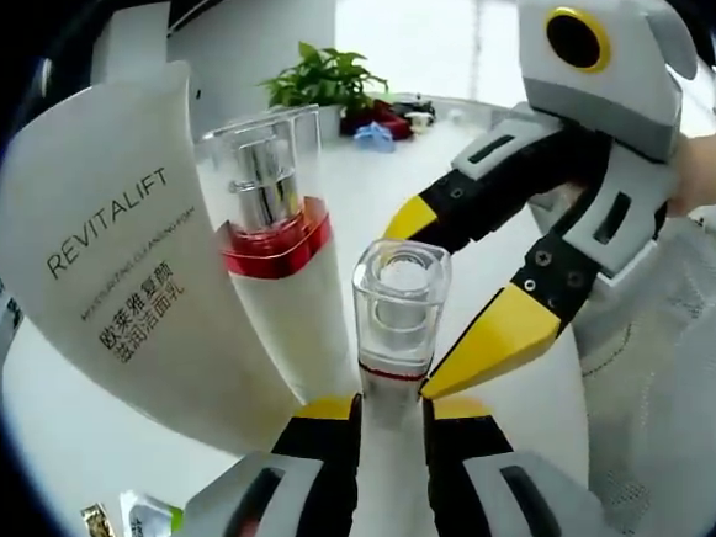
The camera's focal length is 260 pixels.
Range to the spot at <472, 253>?
Answer: 28.2 centimeters
Could you estimate how far the spot at <585, 293> is from the camera?
Answer: 5.4 centimeters
Which is further off, the spot at <541, 442> or the spot at <329, 94>?
Answer: the spot at <329, 94>
Based on this photo, what's the distance between the spot at <314, 256> and the spot at <541, 95>?
Answer: 12.5 centimeters
What is the depth value of the spot at <541, 95>?
Answer: 7.8 centimeters
How far would I have to move to get from the spot at <472, 253> to the spot at <329, 94> in a straight line?
Answer: 63.6 centimeters
Say which is nearer to the lens: the spot at <510, 248> or the spot at <314, 256>.
Answer: the spot at <314, 256>
